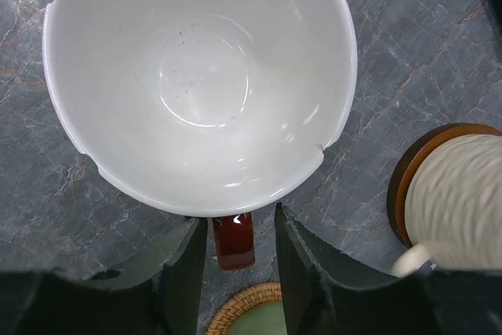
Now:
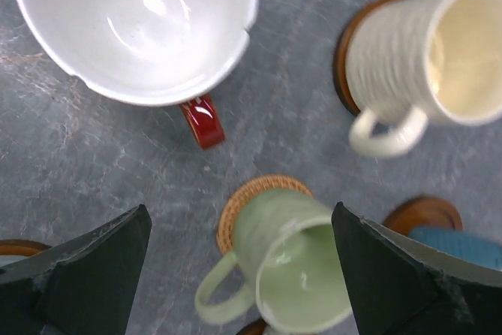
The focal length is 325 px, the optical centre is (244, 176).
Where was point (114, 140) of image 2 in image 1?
[120, 200]
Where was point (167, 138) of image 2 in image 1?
hidden
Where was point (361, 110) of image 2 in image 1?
[413, 244]
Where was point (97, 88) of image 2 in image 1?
[109, 177]
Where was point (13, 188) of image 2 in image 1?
out of view
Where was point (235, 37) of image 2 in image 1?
[304, 154]
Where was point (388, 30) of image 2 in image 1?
[477, 173]
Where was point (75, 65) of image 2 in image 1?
[92, 138]
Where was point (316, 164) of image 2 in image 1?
hidden
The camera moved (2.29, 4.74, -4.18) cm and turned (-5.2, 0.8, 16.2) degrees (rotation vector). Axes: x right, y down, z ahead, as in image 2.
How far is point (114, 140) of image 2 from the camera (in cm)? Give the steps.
In image 1: (120, 200)
Lens distortion: small
Corrected for the turn = (120, 200) rotated by (5.2, -0.8, -16.2) degrees = (123, 205)
Shift in y = 205 - 140 = 65 px
Pixels from centre = 205 - 176 = 29 px
Depth = (focal length * move down - pixels from centre * move ahead) / shift = (325 * 4.74 - 29 * (-4.18)) / 65 = (1540.5 - (-121.22)) / 65 = 1661.72 / 65 = 25.6 cm
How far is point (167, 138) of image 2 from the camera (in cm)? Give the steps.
In image 1: hidden, so can't triangulate
Depth by eye: about 26.4 cm
